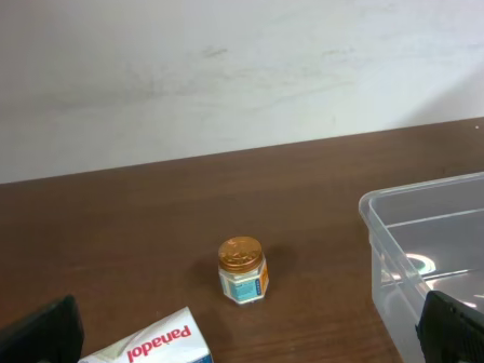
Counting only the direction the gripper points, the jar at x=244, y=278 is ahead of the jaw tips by 0.170 meters.
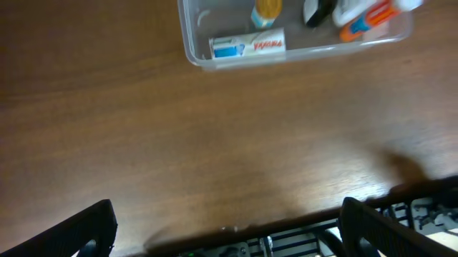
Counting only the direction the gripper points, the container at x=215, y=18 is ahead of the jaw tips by 0.385 meters.
